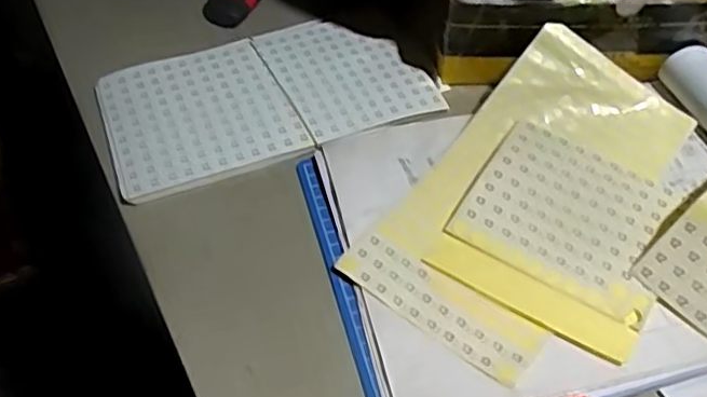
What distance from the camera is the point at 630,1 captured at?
45.1 centimetres

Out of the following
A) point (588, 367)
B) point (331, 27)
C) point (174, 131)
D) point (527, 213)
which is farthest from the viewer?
point (331, 27)

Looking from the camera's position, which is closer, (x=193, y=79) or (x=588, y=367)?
(x=588, y=367)

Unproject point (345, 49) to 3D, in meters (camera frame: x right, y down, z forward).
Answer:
(-0.006, -0.116, 0.510)

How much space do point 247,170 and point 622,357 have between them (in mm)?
257

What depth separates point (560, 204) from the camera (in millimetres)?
413

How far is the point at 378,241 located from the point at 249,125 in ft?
0.43

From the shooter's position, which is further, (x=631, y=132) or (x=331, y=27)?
(x=331, y=27)

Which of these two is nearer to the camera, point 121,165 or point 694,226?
point 694,226

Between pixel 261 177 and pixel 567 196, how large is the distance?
0.20 m

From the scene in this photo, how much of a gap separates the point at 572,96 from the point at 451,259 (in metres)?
0.16

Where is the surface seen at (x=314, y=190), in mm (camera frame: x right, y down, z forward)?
(-26, -5, 436)

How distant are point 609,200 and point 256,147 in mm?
234

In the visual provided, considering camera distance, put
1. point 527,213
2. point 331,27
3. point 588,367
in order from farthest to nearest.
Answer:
point 331,27 > point 527,213 > point 588,367

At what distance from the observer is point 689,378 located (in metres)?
0.35

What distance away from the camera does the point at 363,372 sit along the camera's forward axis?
0.36 metres

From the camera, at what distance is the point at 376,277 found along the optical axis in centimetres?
38.6

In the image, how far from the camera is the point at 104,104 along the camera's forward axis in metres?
0.47

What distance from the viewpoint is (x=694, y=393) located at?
0.35 m

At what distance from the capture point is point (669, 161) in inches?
17.18

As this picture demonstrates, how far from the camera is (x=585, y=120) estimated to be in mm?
450

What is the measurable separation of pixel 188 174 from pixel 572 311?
10.08 inches

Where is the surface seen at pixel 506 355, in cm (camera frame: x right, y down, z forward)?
(8.3, 8.5, 35.5)
